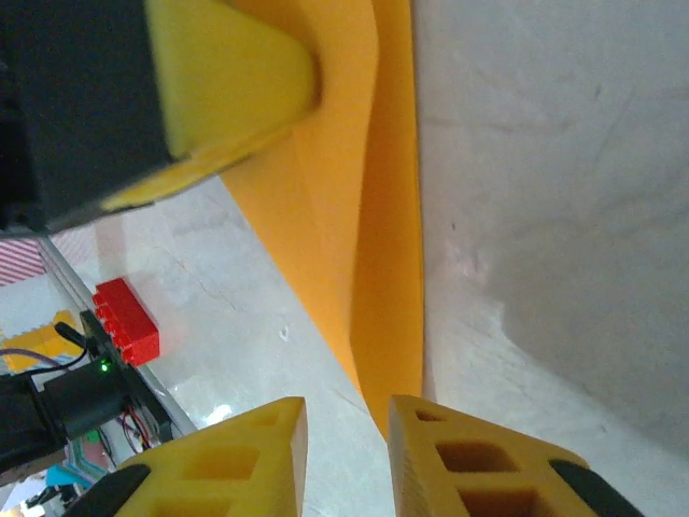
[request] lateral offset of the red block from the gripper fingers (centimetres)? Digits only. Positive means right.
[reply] -15.0
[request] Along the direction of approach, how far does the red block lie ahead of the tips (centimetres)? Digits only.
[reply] 17.9
